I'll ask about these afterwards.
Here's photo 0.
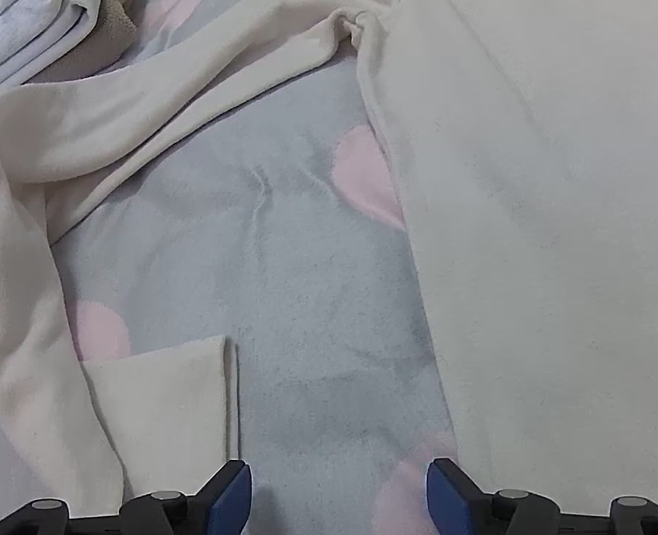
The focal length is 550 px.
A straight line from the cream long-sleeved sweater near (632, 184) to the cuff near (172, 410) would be 20.5 cm long.
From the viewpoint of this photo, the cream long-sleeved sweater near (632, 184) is 19.8 cm away.
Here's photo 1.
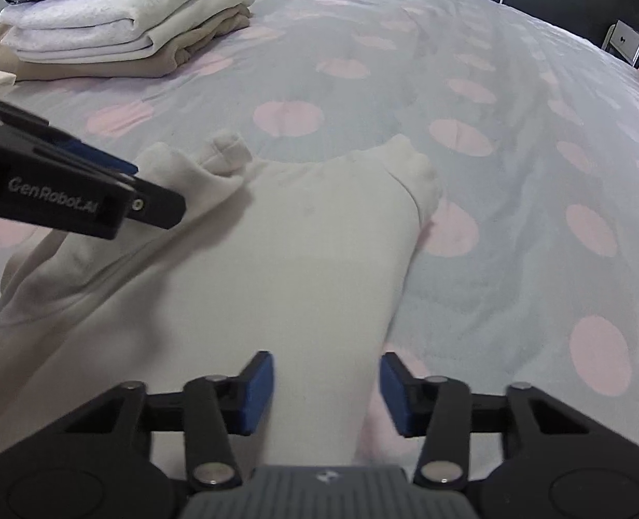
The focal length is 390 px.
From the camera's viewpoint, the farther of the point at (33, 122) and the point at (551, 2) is the point at (551, 2).
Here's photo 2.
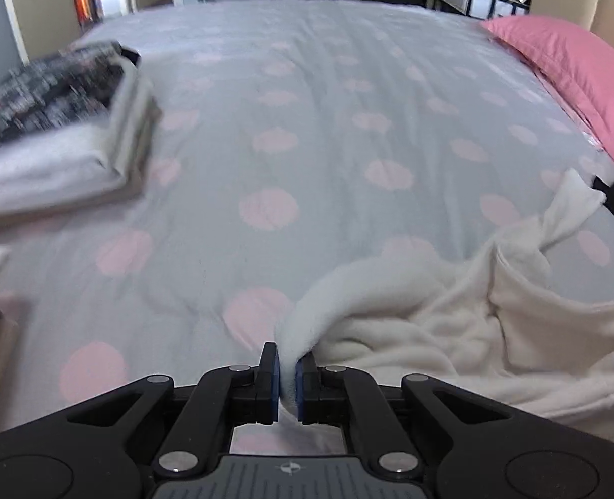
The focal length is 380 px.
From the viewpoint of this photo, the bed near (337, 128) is 60.5 cm away.
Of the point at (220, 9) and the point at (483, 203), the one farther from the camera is the point at (220, 9).
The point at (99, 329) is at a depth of 34.2 cm.
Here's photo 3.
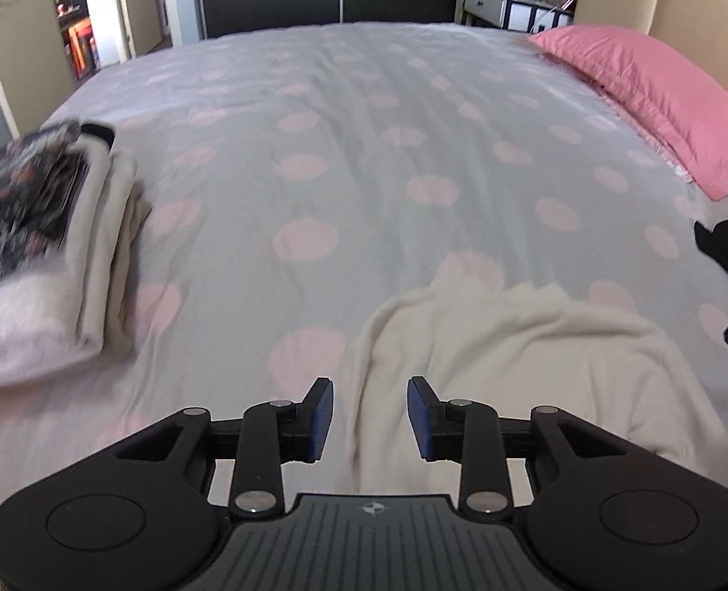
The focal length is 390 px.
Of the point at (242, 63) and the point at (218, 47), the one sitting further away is the point at (218, 47).
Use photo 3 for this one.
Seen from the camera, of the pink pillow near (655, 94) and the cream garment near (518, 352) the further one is the pink pillow.
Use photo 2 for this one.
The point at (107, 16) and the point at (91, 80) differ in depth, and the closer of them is the point at (91, 80).
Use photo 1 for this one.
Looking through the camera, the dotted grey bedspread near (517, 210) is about 33.2 cm away.
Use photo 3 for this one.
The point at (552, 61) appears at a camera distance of 100.2 cm.
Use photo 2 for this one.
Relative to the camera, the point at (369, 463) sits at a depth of 6.1 cm.
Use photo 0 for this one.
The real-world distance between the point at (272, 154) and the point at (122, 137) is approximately 8.9 cm.
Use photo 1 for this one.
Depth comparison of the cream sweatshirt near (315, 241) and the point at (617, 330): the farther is the point at (617, 330).
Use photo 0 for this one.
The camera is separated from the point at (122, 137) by 27.7 cm.
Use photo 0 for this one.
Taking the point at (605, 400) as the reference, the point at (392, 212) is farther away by 6.5 cm.
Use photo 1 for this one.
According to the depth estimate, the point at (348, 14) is 66.4 cm from the camera.
